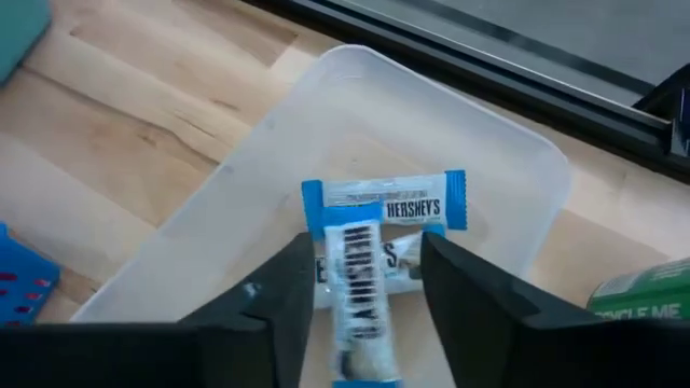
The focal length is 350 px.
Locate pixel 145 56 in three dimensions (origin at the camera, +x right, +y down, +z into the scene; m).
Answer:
(-0.154, -0.105, 0.271)

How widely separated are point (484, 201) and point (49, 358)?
8.27 inches

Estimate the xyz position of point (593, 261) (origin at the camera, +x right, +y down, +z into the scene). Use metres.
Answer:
(0.139, 0.039, 0.193)

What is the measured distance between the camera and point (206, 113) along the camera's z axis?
0.811ft

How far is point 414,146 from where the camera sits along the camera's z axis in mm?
230

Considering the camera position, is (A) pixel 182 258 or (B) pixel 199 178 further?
(B) pixel 199 178

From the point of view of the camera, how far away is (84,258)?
0.205m

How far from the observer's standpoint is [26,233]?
0.213m

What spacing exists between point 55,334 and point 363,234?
147mm

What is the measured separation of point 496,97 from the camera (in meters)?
0.238

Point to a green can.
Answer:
[647, 293]

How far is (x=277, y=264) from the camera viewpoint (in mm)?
82

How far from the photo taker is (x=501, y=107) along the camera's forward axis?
239 mm

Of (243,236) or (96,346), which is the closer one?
(96,346)

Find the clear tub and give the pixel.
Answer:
(518, 162)

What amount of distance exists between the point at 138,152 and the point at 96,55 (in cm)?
10.5

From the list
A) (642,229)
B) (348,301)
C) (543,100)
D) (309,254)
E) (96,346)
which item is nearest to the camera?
(96,346)

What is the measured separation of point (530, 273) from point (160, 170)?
0.765 ft

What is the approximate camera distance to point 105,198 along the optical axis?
22.1 cm

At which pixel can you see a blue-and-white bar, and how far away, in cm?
(359, 291), 16.7 cm
